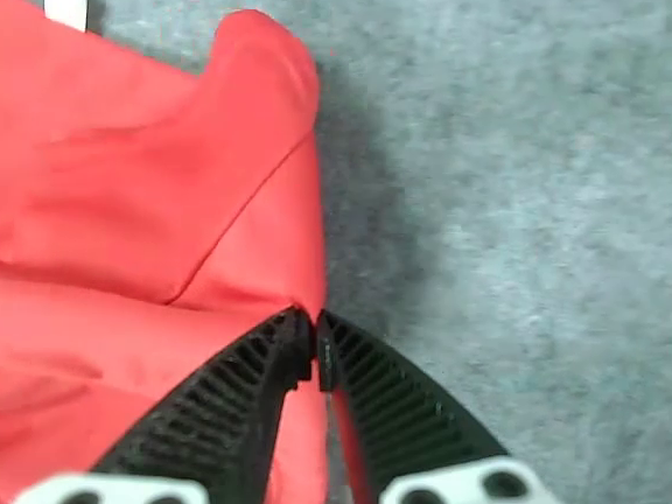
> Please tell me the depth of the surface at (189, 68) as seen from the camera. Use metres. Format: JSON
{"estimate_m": 0.201}
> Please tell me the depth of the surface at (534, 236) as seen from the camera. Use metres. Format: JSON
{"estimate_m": 0.209}
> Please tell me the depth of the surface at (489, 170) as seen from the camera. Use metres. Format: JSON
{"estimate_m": 0.202}
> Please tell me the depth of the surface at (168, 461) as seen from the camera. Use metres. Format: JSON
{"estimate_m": 0.084}
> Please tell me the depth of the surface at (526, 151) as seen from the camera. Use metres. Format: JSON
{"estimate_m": 0.198}
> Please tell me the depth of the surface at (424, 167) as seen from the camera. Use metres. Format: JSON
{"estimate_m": 0.204}
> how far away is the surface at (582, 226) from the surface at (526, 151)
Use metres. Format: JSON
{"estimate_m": 0.038}
